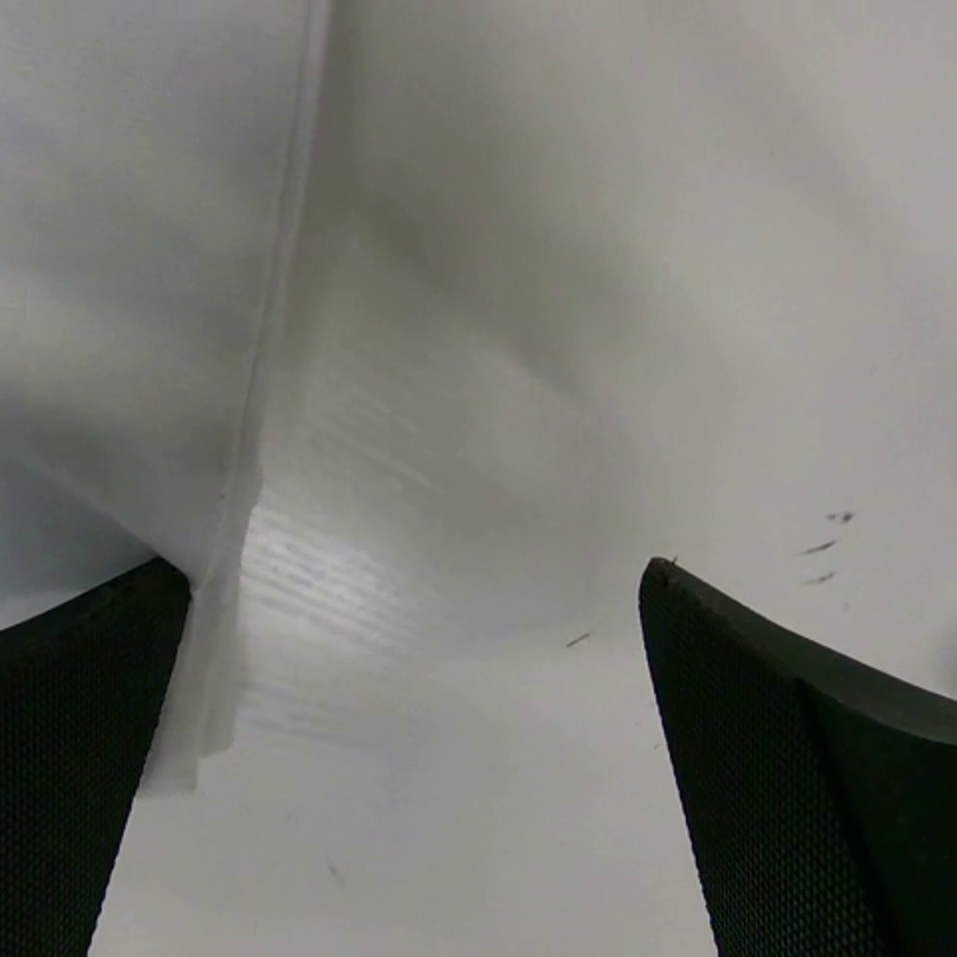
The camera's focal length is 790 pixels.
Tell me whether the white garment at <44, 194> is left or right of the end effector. Easy: left.
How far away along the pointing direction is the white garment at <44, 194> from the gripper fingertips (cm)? Around 2.4 cm forward.
